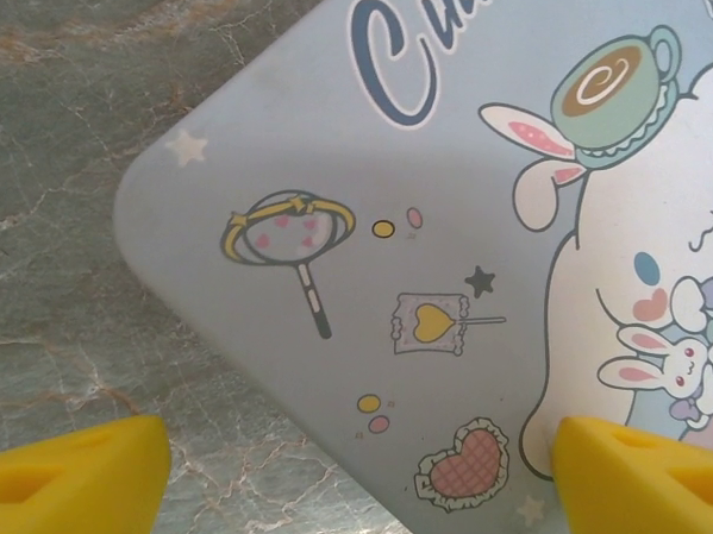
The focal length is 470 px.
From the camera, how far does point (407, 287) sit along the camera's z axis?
0.272ft

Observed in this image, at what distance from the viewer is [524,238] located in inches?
3.53

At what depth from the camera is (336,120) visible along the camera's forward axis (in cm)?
7.9

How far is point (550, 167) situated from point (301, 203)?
0.049 m

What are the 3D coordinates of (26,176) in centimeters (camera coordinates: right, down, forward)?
(-9.5, -2.6, 13.2)

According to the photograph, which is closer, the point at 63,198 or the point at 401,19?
the point at 401,19

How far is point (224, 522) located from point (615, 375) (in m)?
0.122

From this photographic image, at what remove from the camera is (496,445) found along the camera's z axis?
0.296 feet

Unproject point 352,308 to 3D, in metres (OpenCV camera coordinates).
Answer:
(-0.001, 0.007, 0.080)

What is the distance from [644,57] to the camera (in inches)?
3.78

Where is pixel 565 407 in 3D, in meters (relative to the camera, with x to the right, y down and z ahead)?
(0.042, 0.028, 0.094)

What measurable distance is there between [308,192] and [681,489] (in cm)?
7.0

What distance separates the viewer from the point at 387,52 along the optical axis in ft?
0.264

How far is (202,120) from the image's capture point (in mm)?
73

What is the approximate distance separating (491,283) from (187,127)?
5.9 centimetres

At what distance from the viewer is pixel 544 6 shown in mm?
90

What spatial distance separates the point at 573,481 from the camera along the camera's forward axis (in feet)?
0.286

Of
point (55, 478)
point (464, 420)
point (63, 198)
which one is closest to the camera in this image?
point (55, 478)

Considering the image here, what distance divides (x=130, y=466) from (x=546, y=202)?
0.090 metres

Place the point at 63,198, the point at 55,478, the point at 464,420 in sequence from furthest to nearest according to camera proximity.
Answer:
the point at 63,198, the point at 464,420, the point at 55,478

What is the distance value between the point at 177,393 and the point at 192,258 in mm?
86

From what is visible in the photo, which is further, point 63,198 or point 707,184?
point 63,198
